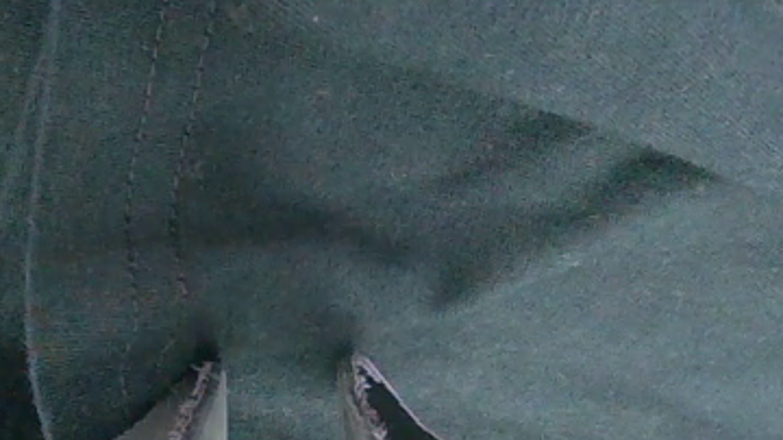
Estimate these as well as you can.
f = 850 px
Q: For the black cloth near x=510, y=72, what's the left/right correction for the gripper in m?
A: right: 0.032 meters
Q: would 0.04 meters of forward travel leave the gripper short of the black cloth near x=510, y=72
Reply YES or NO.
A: NO
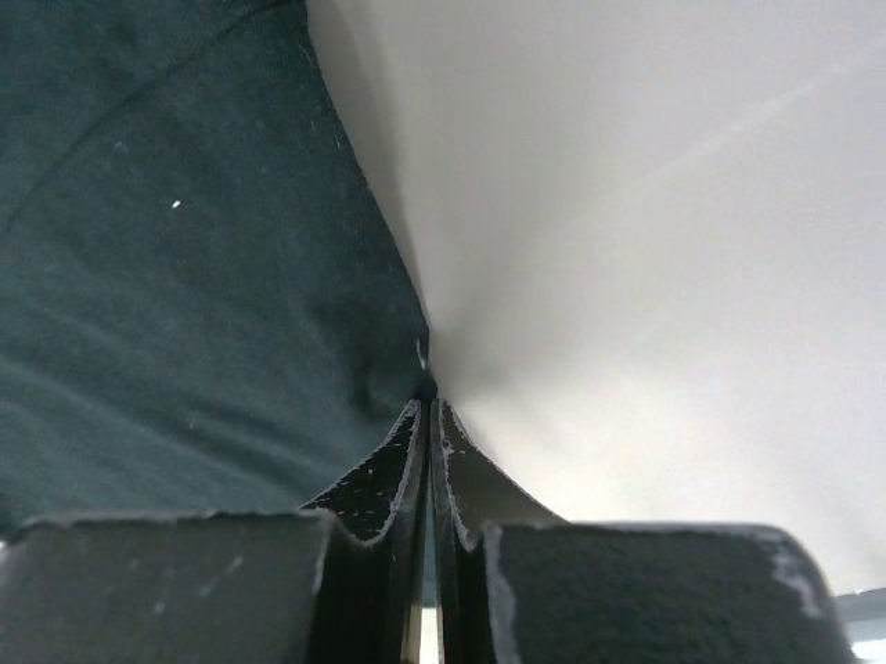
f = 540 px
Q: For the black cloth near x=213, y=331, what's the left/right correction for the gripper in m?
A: left: 0.058 meters
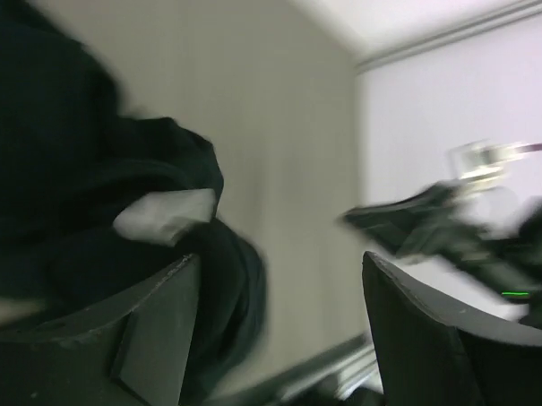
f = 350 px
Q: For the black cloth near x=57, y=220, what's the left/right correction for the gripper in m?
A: left: 0.186 meters
